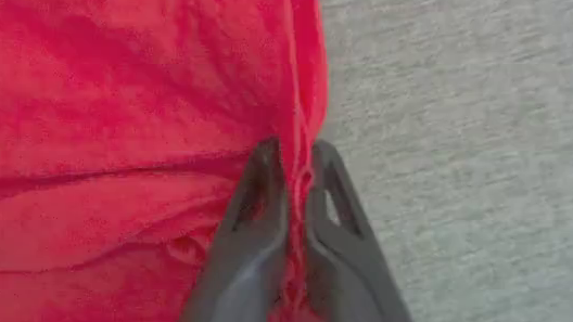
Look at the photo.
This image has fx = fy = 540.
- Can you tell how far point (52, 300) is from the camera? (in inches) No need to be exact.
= 4
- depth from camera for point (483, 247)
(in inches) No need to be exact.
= 5
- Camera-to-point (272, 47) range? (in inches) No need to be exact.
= 4
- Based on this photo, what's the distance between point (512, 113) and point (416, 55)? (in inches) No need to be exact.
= 1
